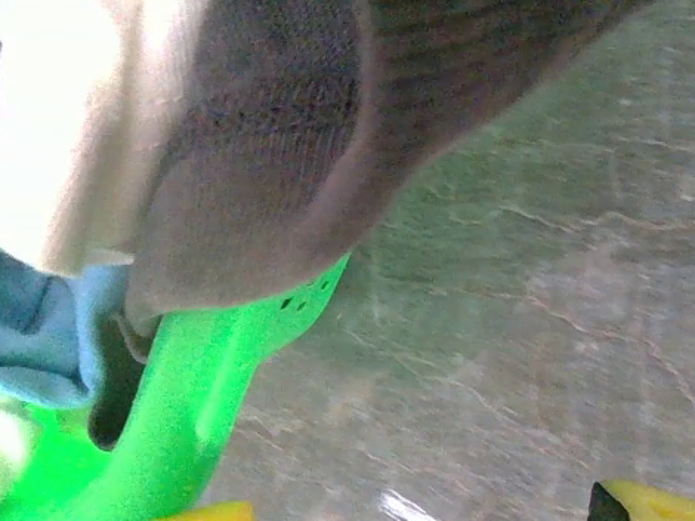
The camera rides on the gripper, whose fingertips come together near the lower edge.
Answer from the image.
claw alignment to the green basket at pixel 200,401 = left: 31 millimeters, then up: 24 millimeters
viewer distance to the green basket at pixel 200,401 = 81 millimeters
